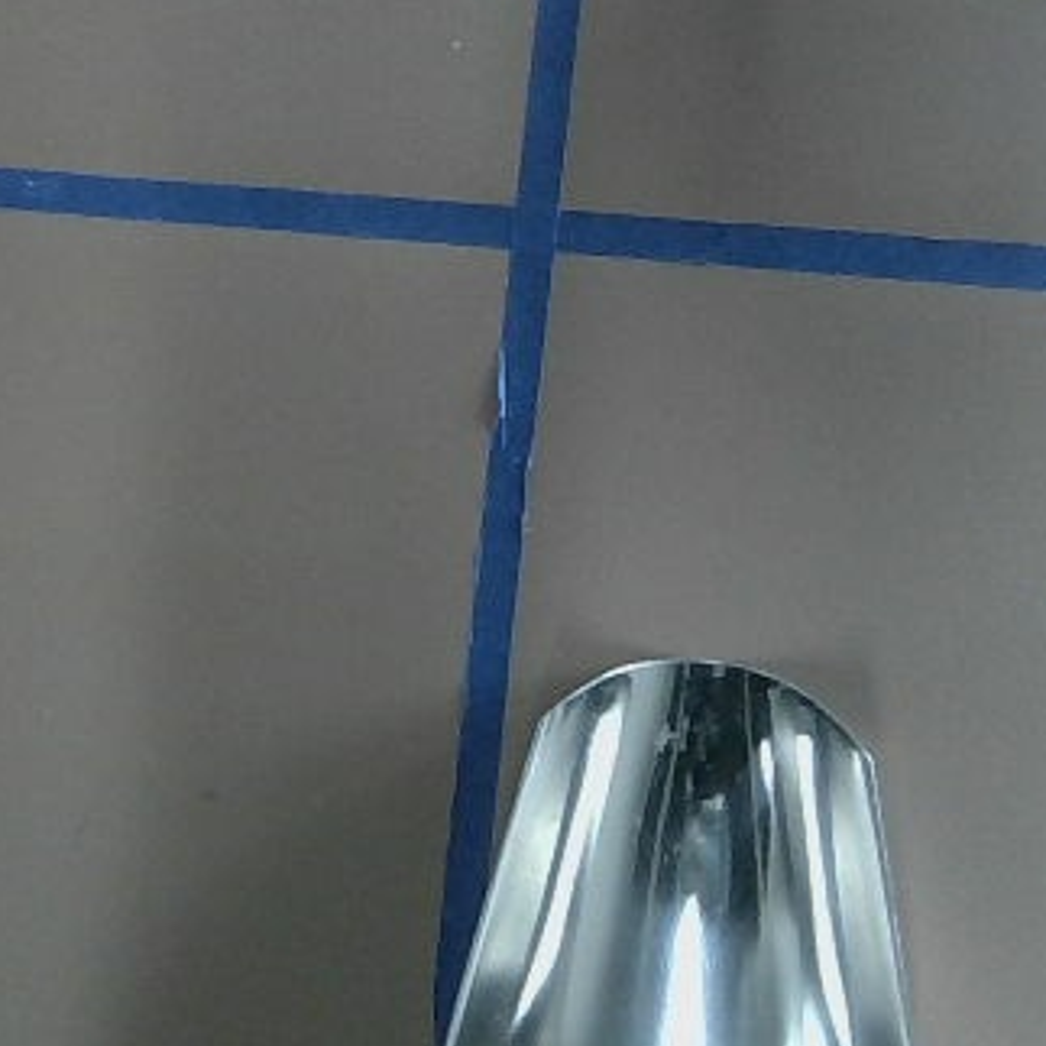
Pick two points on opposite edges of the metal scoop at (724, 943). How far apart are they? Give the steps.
True size ≈ 8.7 cm
Edges: (477, 943), (895, 943)
Size in the image = 895 - 477 = 418 px
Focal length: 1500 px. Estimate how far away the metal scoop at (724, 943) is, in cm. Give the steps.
Depth = focal length × true size / size in the image = 1500 × 8.7 / 418 = 31.2 cm
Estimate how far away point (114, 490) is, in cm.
35.6
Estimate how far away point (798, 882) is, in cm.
31.3
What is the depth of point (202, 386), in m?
0.354
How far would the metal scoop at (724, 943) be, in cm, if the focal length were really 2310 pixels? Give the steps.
Depth = focal length × true size / size in the image = 2310 × 8.7 / 418 = 48.1 cm
